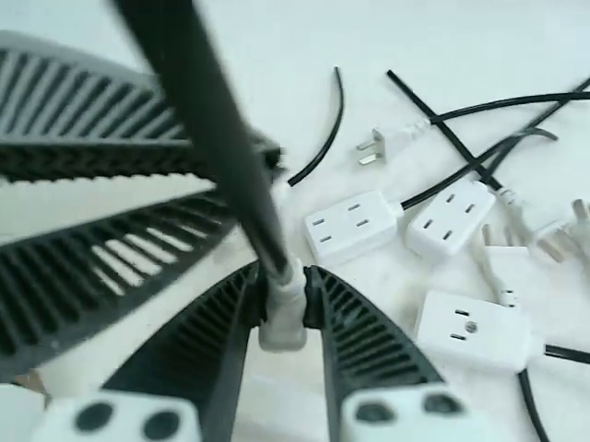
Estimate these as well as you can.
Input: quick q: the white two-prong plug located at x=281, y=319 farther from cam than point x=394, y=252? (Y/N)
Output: N
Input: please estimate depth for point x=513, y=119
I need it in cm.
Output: About 28.5 centimeters.
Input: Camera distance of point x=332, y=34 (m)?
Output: Depth: 0.360 meters.
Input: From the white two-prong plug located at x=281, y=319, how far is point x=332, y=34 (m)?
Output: Straight line: 0.306 meters.
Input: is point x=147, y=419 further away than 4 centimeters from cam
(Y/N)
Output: Y
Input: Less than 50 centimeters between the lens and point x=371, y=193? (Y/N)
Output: Y
